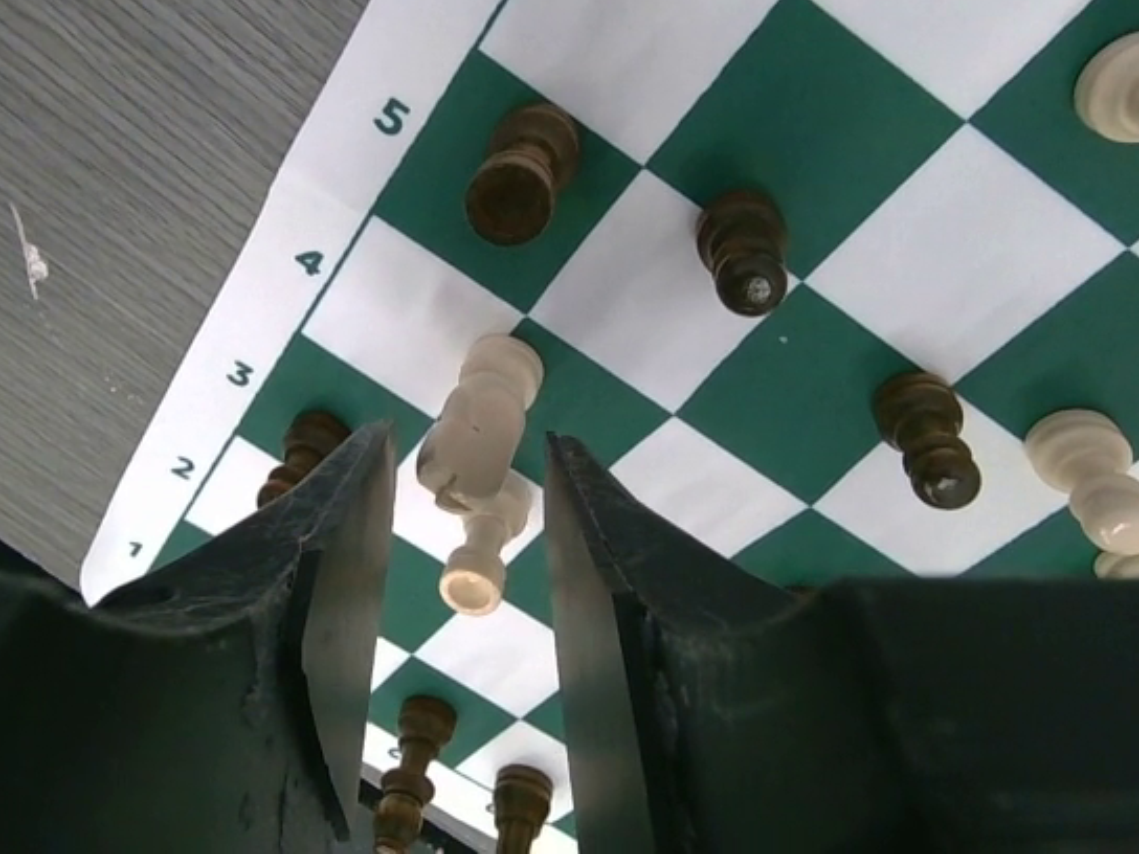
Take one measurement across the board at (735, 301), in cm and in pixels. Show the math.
True size ≈ 15.1 cm
Opposite edges: (322, 91), (1020, 447)
Size in the image = √((1020 - 322)² + (447 - 91)²) = 784 px
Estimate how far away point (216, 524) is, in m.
0.217
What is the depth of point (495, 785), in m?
0.247
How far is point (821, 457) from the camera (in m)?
0.169
